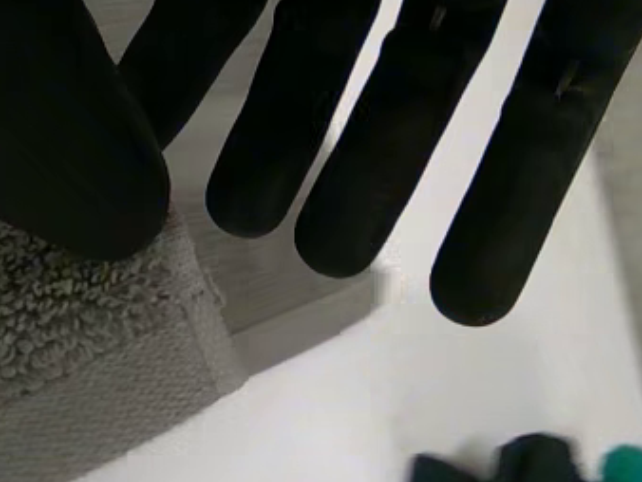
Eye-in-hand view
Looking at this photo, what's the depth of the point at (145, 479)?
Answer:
Approximately 23.9 centimeters.
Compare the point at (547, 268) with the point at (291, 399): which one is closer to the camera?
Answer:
The point at (291, 399).
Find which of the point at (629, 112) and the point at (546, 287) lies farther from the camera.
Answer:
The point at (629, 112).
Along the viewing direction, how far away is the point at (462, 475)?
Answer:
Approximately 35.3 centimeters.
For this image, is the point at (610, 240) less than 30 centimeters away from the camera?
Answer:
Nope.
